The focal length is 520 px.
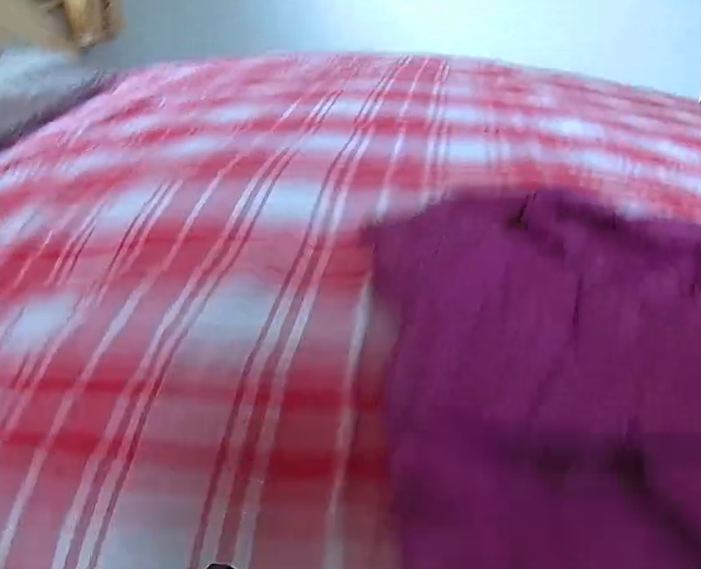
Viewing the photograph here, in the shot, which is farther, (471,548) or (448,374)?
(448,374)

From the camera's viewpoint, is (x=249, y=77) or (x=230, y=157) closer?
(x=230, y=157)

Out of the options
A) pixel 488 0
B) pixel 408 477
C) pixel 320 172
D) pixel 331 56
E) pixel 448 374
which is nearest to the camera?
pixel 408 477

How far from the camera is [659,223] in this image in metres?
0.407

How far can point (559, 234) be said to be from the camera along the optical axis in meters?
0.352

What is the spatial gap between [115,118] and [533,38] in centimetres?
181.0

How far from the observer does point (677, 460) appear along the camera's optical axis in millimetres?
194

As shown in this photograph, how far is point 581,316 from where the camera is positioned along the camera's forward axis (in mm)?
279

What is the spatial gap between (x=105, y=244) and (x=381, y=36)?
195.9 centimetres

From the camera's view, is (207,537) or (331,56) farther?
(331,56)

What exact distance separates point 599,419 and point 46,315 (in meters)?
0.373

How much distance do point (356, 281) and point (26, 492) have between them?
9.66 inches

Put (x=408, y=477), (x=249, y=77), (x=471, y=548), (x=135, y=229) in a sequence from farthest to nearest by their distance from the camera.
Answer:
1. (x=249, y=77)
2. (x=135, y=229)
3. (x=408, y=477)
4. (x=471, y=548)

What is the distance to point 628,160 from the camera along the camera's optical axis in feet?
1.975

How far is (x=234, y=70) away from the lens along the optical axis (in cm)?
111.6

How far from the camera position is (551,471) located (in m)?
0.195

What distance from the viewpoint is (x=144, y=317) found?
1.081 ft

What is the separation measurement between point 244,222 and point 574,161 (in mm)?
389

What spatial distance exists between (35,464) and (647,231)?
1.530 feet

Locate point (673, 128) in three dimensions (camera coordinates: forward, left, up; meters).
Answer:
(0.829, -0.581, 0.338)

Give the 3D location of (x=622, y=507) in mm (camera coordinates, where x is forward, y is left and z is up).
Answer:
(177, -111, -89)

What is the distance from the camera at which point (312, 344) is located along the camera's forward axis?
302 millimetres

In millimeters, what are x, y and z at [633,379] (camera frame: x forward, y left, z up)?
(238, -146, -45)
